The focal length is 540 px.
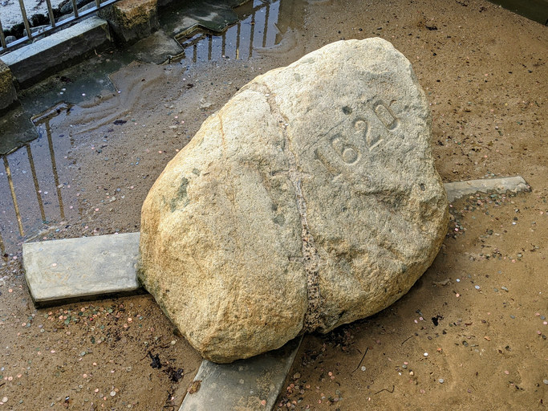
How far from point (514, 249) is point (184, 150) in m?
2.28

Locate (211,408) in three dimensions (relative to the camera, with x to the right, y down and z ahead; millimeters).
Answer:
(-320, 1040, 2756)

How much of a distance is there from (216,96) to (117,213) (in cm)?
160

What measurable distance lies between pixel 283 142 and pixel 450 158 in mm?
2028

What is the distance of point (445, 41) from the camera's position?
587cm

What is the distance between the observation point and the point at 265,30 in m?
5.87

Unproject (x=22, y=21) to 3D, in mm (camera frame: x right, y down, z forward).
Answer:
(-2591, -1894, 5543)

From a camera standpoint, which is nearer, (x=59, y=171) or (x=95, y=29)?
(x=59, y=171)

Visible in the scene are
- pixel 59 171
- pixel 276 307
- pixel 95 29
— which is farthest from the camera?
pixel 95 29

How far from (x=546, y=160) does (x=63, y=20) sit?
15.0 ft

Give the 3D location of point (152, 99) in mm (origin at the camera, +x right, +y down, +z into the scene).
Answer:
(-1094, -954, 4836)

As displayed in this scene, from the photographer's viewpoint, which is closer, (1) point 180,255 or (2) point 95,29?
(1) point 180,255

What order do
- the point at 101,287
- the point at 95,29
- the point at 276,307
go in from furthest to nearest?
the point at 95,29 > the point at 101,287 > the point at 276,307

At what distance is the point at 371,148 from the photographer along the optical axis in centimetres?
306

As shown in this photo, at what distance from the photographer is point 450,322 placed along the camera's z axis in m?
3.20

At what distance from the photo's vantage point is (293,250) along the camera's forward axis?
2752 millimetres

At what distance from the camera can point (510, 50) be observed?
5758 mm

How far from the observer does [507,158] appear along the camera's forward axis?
4.41m

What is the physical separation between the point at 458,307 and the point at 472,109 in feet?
7.68

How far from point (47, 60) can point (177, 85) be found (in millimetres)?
1172

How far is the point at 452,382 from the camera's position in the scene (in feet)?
9.63

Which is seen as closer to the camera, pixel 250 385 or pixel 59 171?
pixel 250 385

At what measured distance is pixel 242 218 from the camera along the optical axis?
273 centimetres
